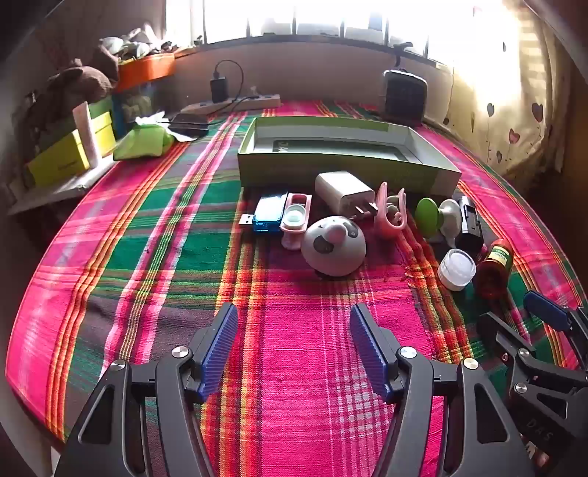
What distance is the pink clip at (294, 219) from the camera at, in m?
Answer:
0.148 m
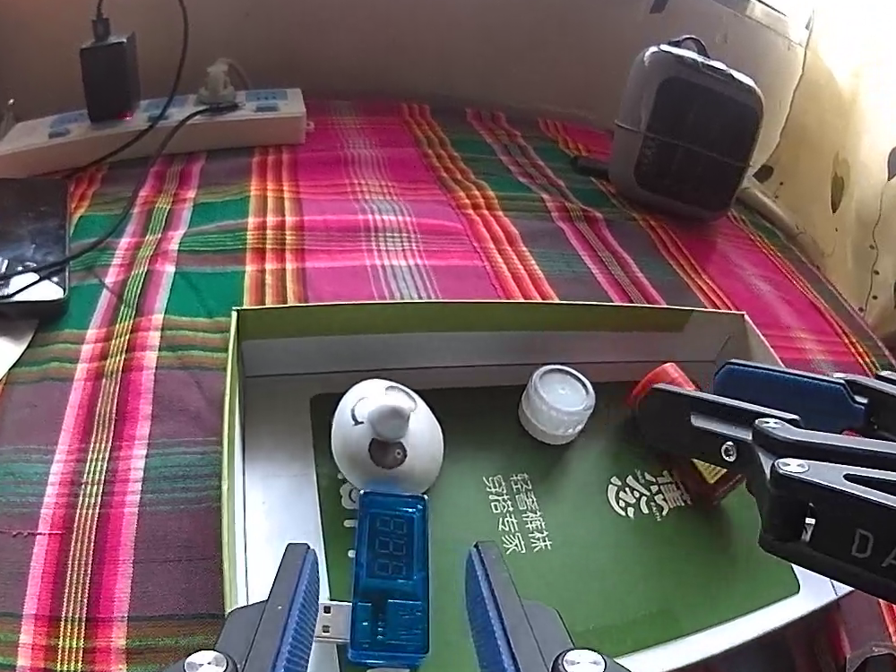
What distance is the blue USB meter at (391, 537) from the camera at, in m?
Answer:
0.160 m
